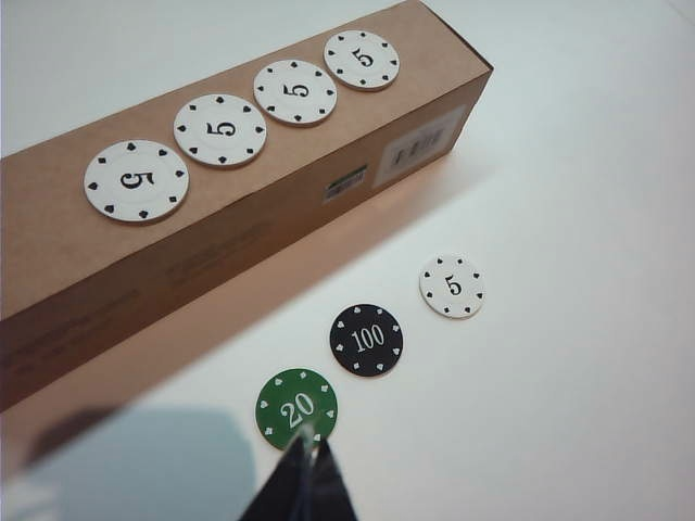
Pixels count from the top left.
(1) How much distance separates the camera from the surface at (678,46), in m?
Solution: about 0.418 meters
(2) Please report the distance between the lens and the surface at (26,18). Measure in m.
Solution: about 0.304 meters
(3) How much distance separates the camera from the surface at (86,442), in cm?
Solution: about 21.4 centimeters
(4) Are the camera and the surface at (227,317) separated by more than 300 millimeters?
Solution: no
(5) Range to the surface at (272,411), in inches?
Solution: about 9.2 inches
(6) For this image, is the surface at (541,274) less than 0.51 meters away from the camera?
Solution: yes
